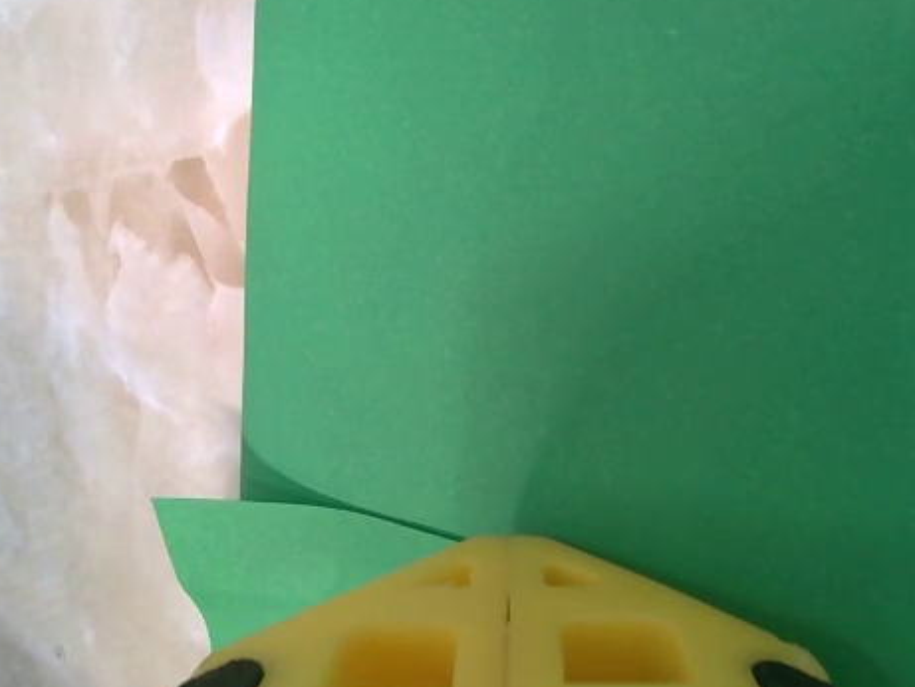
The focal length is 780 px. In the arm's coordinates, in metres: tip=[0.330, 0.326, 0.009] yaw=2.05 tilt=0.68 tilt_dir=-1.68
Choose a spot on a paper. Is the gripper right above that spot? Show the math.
Paper: pixel (667, 153)
Going straight down, the gripper lands at: (517, 573)
Error right in the picture ≈ 0.020 m
Error up in the picture ≈ 0.049 m
Picture right, in the arm's axes = (cos(yaw), sin(yaw)) = (cos(2.05), sin(2.05)) = (-0.461, 0.887)
Picture up, in the arm's axes = (-sin(yaw), cos(yaw)) = (-0.887, -0.461)
Move = error right · picture right + error up · picture up = 0.020 · (-0.461, 0.887) + 0.049 · (-0.887, -0.461) = (-0.053, -0.005) m
New position = tip + move = (0.330, 0.326) + (-0.053, -0.005) = (0.277, 0.321) m
Length of the move = √((-0.053)² + (-0.005)²) = 0.053 m
Lined up (within 0.02 m)? 0.053 ≥ 0.02, so no
